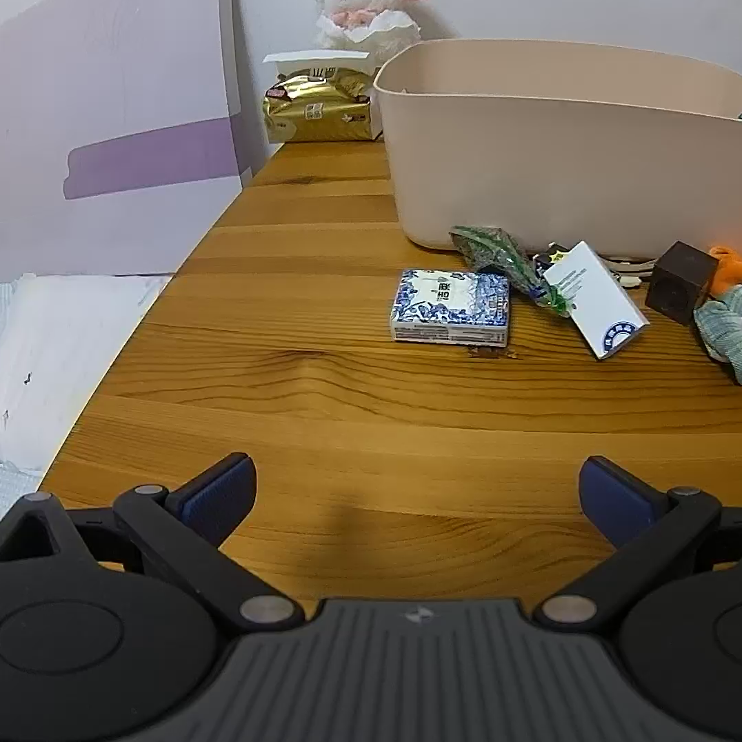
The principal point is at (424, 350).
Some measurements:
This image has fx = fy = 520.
Along the camera axes (x right, y down, z forward), how far is the blue-and-white tissue pack from the camera in each direction? Give signed values in m.
(0.011, -0.015, 0.284)
